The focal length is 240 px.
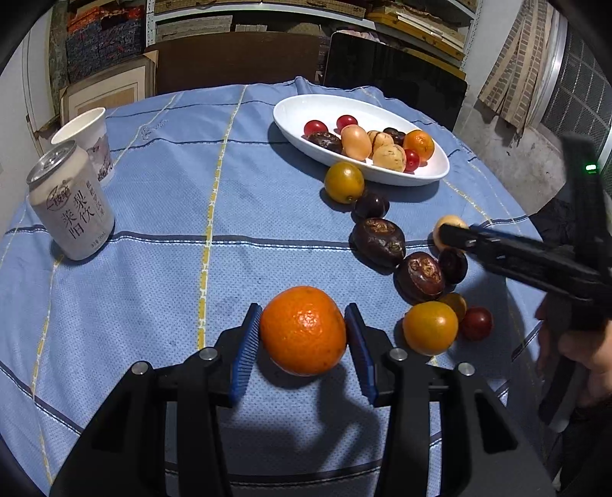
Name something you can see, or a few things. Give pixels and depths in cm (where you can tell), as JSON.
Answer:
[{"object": "white oval dish", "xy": [298, 109], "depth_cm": 31.6}, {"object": "yellow-orange fruit", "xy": [430, 328], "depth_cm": 12.2}, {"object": "large orange", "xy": [303, 330], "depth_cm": 9.5}, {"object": "paper cup", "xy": [90, 140]}, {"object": "white drink can", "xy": [71, 203]}]

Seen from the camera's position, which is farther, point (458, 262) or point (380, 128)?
point (380, 128)

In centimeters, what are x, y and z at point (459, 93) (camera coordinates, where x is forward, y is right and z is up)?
(104.2, 106.4, 107.0)

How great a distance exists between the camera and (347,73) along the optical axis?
84.70 inches

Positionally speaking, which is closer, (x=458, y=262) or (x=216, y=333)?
(x=216, y=333)

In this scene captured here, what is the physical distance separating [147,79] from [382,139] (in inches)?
47.17

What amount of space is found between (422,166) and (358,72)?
8.554 ft

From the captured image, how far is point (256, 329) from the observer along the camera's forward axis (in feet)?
0.343

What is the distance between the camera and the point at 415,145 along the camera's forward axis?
0.889 ft

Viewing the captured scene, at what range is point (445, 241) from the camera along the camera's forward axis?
0.173m

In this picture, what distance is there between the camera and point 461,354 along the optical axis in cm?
14.3

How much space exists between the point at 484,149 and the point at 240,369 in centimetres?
180.1

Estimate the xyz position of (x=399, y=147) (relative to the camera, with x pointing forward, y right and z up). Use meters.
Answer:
(0.229, 0.109, 0.117)

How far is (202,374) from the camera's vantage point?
0.206ft

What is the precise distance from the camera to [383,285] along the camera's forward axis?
0.173 meters

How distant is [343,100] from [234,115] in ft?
0.637

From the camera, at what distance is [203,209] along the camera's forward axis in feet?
0.628

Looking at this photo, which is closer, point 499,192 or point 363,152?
point 363,152
